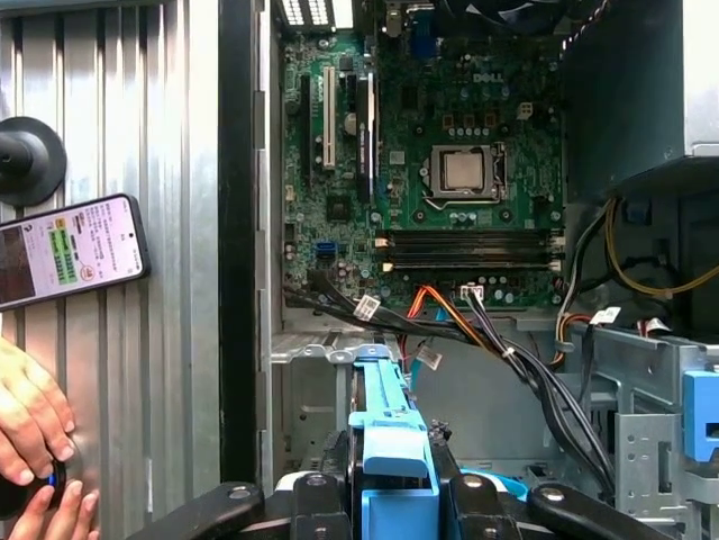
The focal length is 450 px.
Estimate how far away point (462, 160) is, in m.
0.384
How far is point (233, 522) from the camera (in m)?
0.094
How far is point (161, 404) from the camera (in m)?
0.409
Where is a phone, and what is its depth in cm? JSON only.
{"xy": [85, 246], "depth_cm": 39.9}
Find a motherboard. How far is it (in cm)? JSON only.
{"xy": [422, 169], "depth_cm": 38.6}
